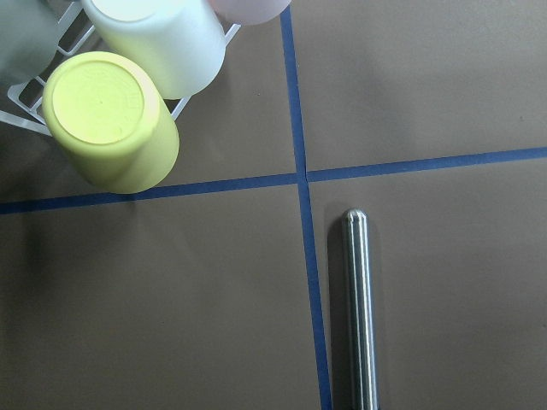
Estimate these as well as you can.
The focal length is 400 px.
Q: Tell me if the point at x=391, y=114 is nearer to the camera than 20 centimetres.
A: no
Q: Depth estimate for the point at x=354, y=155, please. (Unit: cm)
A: roughly 36.1 centimetres
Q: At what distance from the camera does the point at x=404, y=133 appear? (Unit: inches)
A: roughly 14.2 inches
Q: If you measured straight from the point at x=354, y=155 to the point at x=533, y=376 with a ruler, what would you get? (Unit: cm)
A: roughly 26.0 centimetres
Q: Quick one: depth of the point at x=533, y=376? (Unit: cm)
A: roughly 36.1 centimetres
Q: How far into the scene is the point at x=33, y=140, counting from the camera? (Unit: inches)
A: roughly 14.1 inches
